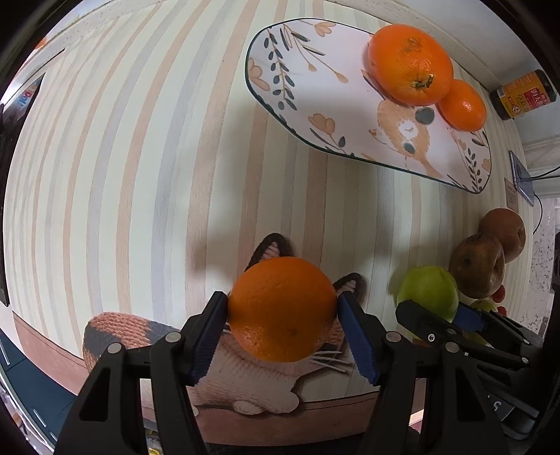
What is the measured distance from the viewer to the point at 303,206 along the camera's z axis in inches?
5.86

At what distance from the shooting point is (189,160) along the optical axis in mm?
138

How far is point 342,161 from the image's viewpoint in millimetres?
152

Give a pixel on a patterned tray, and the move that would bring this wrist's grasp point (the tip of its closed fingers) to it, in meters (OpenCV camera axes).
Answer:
(315, 102), offset (0.026, -0.139, 0.009)

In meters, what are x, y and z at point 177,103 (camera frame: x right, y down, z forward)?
(-0.085, -0.109, 0.135)

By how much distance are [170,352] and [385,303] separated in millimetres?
161

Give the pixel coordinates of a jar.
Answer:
(521, 96)

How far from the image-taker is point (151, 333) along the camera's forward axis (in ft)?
0.448

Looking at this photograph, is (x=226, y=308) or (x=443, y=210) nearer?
(x=226, y=308)

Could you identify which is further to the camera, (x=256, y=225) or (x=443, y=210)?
(x=443, y=210)

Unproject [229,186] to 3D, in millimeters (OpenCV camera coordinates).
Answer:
(-36, -35, 142)

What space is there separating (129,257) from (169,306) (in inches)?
1.90

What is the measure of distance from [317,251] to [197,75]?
180mm

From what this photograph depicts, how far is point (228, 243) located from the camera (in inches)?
5.64

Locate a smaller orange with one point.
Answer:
(461, 110)

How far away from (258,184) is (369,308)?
0.129 meters

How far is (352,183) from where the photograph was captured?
0.153m

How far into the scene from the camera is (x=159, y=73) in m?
0.130

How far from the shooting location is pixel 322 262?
152mm

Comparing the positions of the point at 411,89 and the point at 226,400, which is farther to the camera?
the point at 226,400
